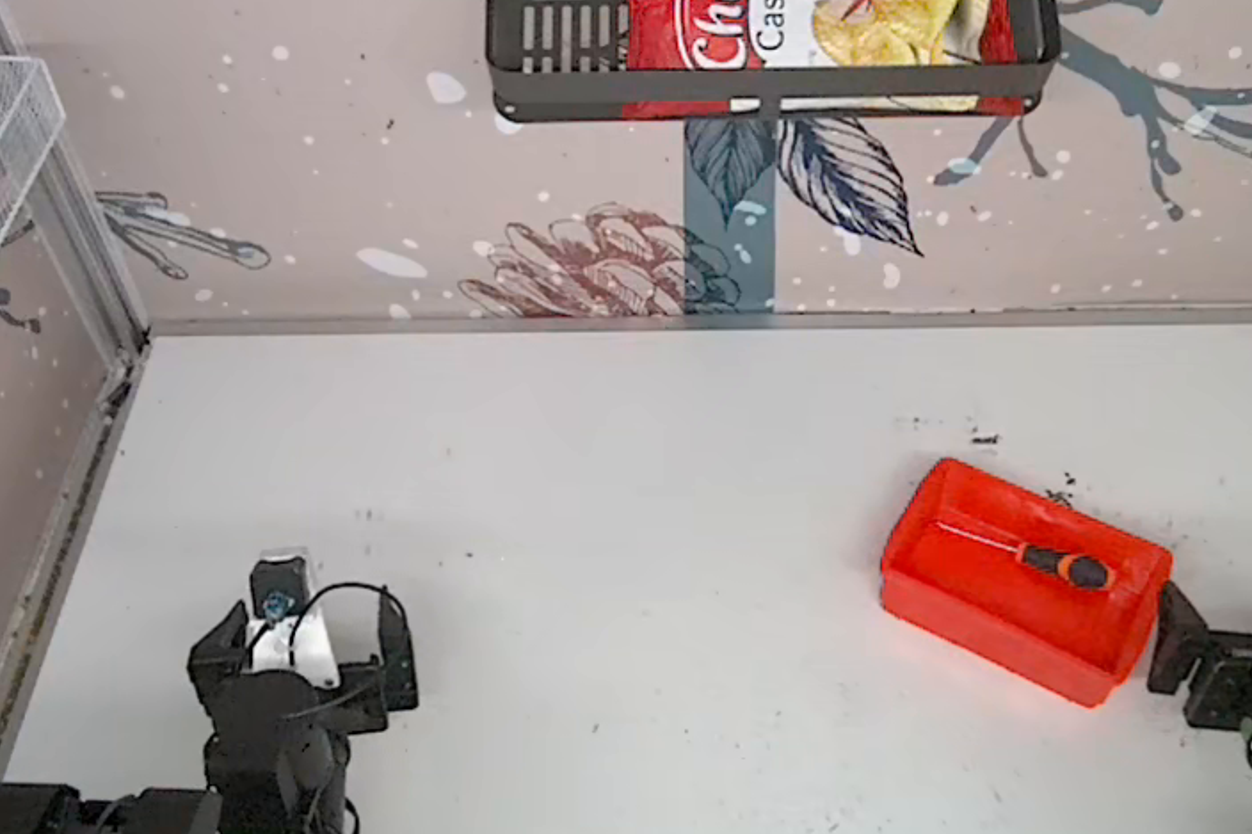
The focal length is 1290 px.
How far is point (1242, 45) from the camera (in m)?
1.066
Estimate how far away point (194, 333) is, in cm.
126.1
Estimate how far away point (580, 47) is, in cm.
95.5
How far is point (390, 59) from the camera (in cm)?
106.2
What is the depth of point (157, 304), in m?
1.260
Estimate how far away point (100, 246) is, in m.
1.205
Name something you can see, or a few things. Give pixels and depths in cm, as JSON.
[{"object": "orange black screwdriver", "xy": [1085, 573], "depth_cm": 102.4}, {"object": "red plastic bin", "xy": [1028, 584], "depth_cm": 104.6}]
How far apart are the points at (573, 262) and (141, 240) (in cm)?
40.2
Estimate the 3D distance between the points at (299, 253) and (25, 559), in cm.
36.2
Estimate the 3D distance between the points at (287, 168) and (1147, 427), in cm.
80.9
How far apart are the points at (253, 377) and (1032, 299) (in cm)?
75.4
